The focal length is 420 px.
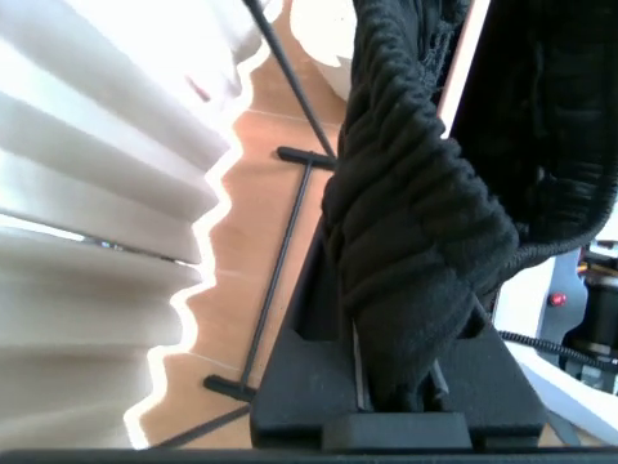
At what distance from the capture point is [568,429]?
0.892 meters

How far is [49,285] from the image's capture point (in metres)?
0.881

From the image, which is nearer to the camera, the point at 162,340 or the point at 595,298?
the point at 595,298

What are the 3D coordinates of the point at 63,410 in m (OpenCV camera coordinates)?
(-0.561, 0.411, 0.995)

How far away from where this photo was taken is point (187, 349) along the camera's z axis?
132.3cm

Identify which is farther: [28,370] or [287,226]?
[287,226]

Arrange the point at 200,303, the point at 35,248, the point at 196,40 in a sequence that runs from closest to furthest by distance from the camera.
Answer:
the point at 35,248, the point at 196,40, the point at 200,303

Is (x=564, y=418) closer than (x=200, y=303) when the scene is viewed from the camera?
Yes

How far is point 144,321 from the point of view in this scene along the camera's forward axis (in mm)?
1193

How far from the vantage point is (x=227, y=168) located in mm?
1391

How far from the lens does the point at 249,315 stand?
1.295 m

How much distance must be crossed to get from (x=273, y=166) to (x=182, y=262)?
412 millimetres

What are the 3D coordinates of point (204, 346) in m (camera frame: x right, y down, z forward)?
(-0.320, 0.352, 1.311)

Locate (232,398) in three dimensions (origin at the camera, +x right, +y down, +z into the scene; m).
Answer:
(-0.224, 0.495, 1.251)

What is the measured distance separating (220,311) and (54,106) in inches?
29.01

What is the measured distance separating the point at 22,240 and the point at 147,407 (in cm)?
72.3

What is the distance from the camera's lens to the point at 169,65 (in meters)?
1.014

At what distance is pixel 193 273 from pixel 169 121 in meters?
0.484

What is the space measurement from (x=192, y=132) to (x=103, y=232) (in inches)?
14.47

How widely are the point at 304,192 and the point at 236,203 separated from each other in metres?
0.230

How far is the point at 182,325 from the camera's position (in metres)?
1.335

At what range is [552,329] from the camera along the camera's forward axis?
2.990 feet

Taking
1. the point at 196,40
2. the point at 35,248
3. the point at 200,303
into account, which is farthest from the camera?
the point at 200,303
